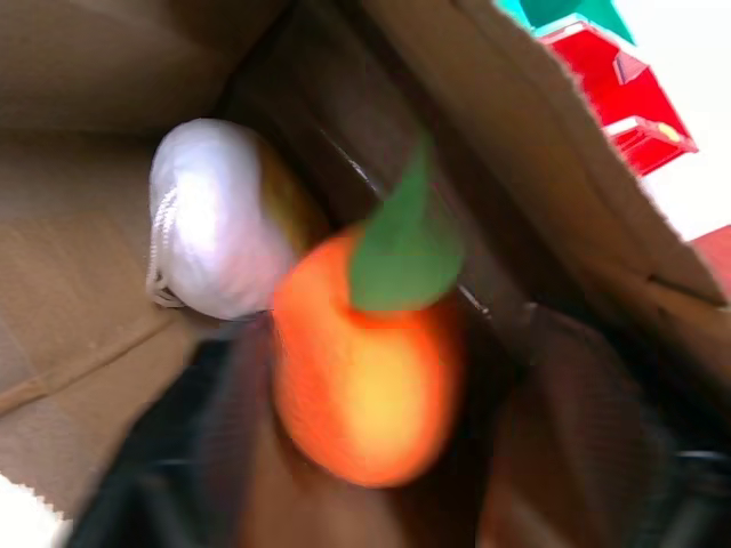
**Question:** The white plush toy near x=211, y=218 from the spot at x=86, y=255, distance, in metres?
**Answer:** 0.042 m.

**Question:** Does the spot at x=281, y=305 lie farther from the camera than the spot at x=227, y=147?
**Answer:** No.

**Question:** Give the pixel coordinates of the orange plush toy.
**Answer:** x=366, y=365

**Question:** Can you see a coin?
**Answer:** No.

